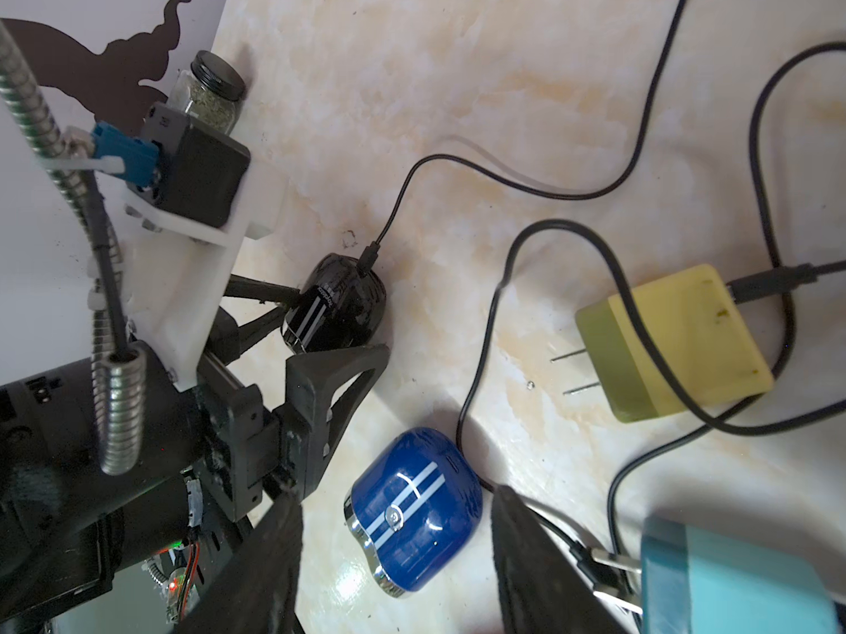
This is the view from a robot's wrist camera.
From the end effector fingertips to the yellow-green adapter near 675,341 it is 10.4 centimeters.
To center on the teal adapter near 733,585, the arm must translate right.
Measured from the fingertips, the blue shaver near 414,526 is 9.4 centimeters away.
The vertical component of the teal adapter near 733,585's offset from the gripper axis, in the wrist image, is 3.7 centimeters down.
